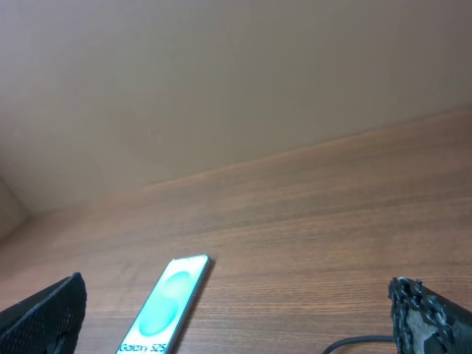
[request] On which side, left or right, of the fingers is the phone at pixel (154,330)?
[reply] Left
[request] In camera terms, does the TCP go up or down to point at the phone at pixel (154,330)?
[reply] Down
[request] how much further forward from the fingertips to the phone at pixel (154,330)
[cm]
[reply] ~17.1 cm
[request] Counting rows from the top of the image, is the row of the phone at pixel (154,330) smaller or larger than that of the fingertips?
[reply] Larger
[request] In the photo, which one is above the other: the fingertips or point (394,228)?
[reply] Point (394,228)
